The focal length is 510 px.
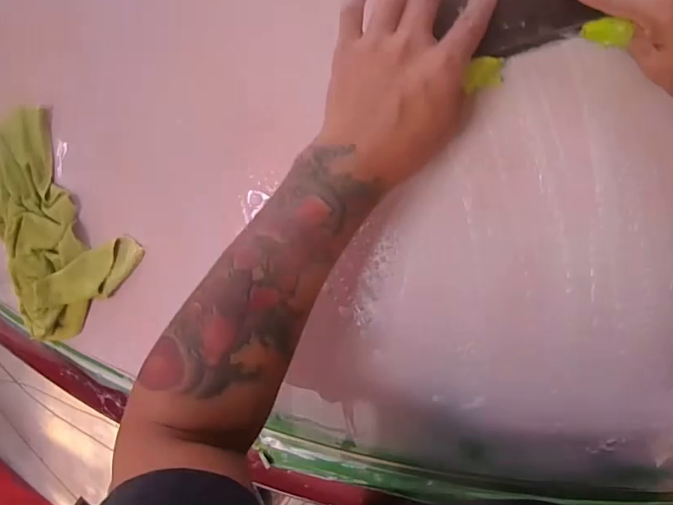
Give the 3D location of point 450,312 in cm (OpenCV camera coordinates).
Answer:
(7.9, 4.3, 35.4)

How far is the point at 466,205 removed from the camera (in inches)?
13.54

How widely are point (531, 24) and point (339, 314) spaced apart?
9.95 inches

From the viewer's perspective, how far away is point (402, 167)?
0.981ft

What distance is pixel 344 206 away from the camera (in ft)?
0.970

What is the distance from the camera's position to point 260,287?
0.290m

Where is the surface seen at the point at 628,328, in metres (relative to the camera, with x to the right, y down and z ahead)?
(0.210, 0.062, 0.327)

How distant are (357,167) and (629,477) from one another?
0.333 metres

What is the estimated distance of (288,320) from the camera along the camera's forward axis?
0.298 meters

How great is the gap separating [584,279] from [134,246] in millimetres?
372

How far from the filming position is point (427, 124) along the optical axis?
0.291m

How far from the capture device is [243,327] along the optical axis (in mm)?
286

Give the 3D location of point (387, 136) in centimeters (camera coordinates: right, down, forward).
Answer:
(2.9, -6.7, 29.1)

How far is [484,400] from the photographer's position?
0.359m

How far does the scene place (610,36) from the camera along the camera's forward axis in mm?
286

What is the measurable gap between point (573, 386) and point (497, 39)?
0.850 ft

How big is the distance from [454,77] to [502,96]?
0.063 meters

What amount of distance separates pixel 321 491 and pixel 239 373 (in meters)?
0.207
